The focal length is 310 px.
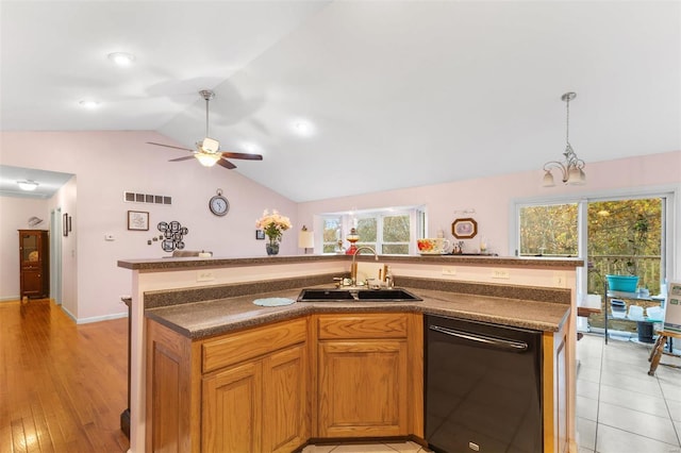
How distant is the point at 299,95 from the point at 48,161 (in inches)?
152

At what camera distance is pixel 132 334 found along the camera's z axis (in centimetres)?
173

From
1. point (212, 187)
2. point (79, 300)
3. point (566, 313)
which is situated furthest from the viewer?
point (212, 187)

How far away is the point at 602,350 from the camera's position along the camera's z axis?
3.63m

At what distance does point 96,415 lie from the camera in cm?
224

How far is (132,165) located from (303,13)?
13.9ft

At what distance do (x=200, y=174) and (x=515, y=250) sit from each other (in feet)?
19.1

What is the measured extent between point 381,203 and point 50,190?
6.57 meters

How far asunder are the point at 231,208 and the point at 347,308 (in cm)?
544

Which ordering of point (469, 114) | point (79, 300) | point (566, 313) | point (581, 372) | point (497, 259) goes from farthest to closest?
1. point (79, 300)
2. point (469, 114)
3. point (581, 372)
4. point (497, 259)
5. point (566, 313)

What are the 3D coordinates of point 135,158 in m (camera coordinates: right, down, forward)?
(-3.51, -1.16, 5.27)

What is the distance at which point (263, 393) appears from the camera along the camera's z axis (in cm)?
157

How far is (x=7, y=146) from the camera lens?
13.7 ft

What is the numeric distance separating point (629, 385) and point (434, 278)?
214 cm

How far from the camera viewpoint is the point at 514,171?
4.68m

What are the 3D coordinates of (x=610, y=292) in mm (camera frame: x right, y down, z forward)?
(3408, 840, 3883)

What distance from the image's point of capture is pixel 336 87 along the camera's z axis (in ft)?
11.7

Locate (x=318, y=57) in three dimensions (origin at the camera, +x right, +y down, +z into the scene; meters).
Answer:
(-0.22, -1.73, 3.15)

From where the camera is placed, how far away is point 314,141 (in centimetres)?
486

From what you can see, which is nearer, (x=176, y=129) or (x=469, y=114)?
(x=469, y=114)

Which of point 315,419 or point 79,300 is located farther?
point 79,300

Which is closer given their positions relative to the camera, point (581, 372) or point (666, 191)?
point (581, 372)

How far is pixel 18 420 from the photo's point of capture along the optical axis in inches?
85.3
